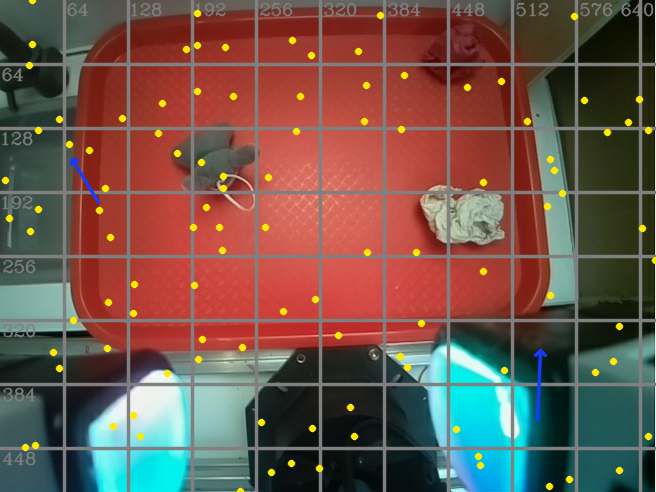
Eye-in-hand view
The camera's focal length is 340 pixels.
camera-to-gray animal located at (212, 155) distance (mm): 245
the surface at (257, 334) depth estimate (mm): 270
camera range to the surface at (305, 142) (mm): 292
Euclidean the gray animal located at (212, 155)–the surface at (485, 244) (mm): 235
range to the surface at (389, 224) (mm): 288
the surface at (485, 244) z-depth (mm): 288
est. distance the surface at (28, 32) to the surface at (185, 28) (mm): 152
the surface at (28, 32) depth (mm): 275
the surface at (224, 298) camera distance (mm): 280
